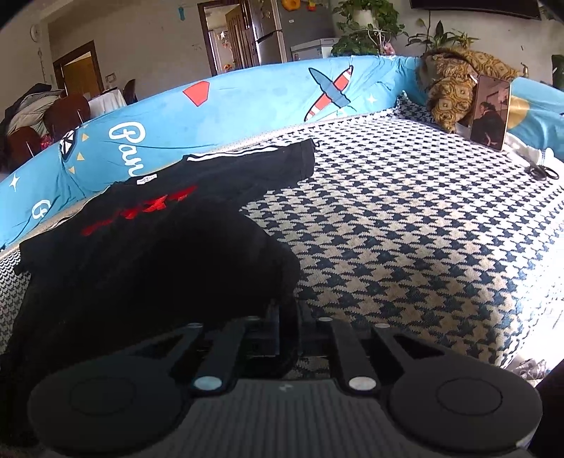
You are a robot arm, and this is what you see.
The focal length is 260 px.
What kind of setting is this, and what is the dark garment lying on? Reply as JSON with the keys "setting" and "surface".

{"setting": "indoor room", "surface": "black-and-white patterned fabric"}

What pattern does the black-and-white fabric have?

It has a repeating houndstooth-like check pattern.

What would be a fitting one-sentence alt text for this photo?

A black robot gripper reaches toward a dark garment spread out in a room with plants in the background.

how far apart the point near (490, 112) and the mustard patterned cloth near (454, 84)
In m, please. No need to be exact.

Approximately 0.09 m.

